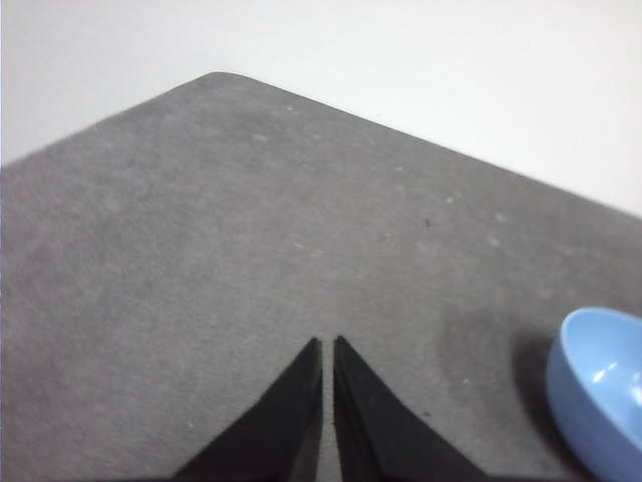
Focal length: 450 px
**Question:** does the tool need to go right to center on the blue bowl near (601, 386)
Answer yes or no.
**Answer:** Yes

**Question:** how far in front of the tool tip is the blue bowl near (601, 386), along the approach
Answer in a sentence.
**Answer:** In the gripper's forward direction, the gap from the tips to the blue bowl near (601, 386) measures 15.5 centimetres.

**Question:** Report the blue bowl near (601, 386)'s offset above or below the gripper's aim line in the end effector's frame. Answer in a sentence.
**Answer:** The TCP, moving up or down in the gripper's own frame to center on the blue bowl near (601, 386), needs to go 13.2 centimetres down.

